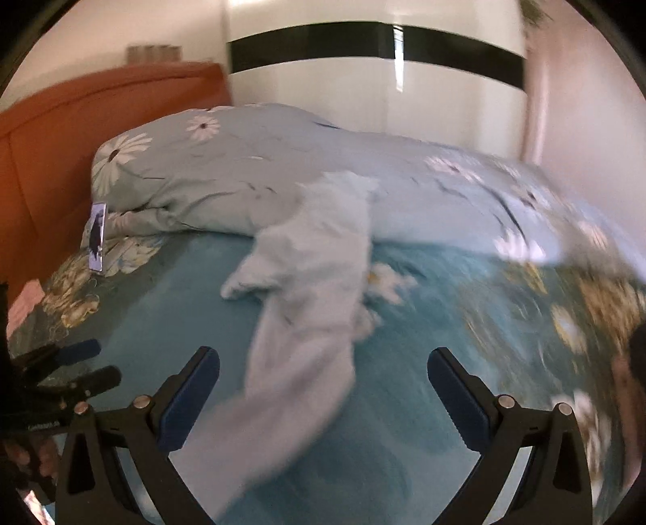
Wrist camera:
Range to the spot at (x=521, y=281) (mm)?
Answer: I'd say 308 millimetres.
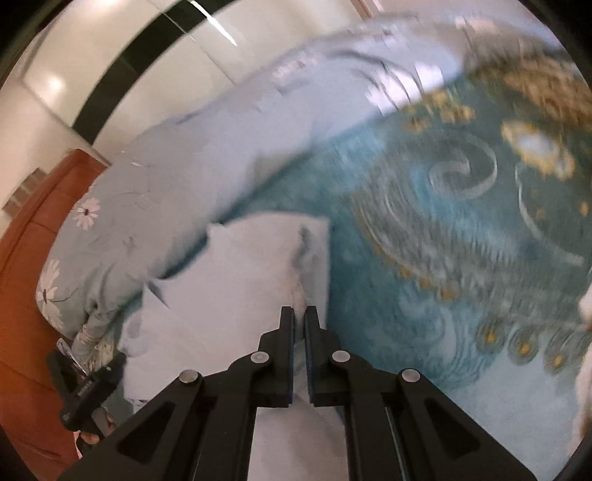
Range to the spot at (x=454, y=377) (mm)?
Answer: I'd say 87 millimetres.
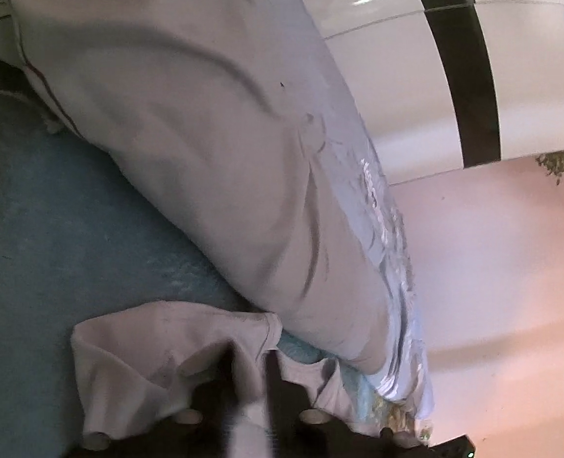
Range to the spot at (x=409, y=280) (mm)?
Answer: I'd say 1136 millimetres.
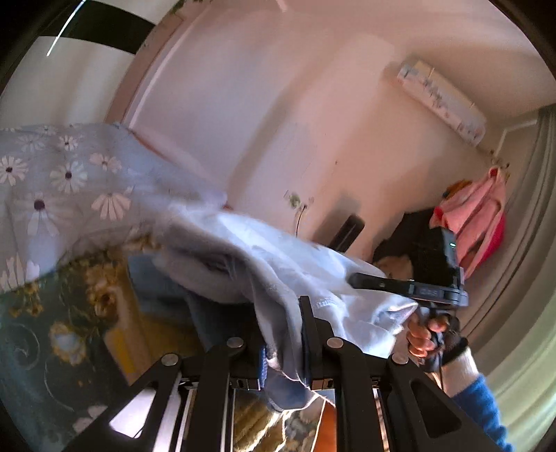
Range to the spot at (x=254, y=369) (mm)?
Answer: I'd say 70 millimetres.
